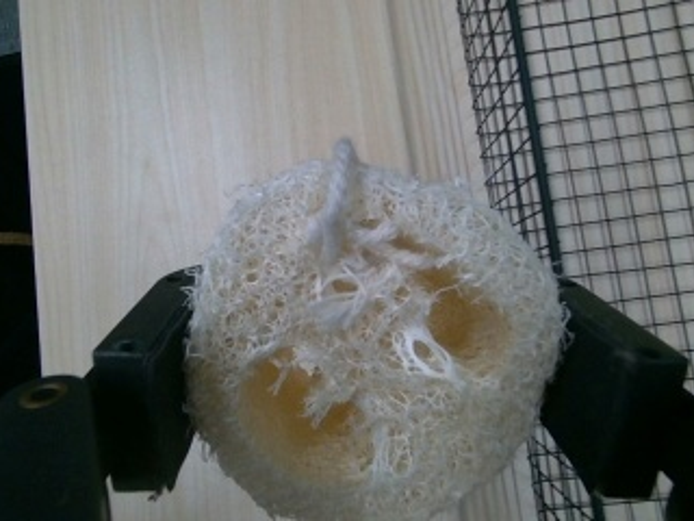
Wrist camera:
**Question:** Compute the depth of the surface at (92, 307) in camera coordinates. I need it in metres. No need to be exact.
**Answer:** ~0.24 m.

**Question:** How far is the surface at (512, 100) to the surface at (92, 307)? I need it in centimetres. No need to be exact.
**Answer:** ~24 cm.

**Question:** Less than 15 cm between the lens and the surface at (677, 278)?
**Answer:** Nope.

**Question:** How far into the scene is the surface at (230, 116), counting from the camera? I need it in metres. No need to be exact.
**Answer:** ~0.25 m.

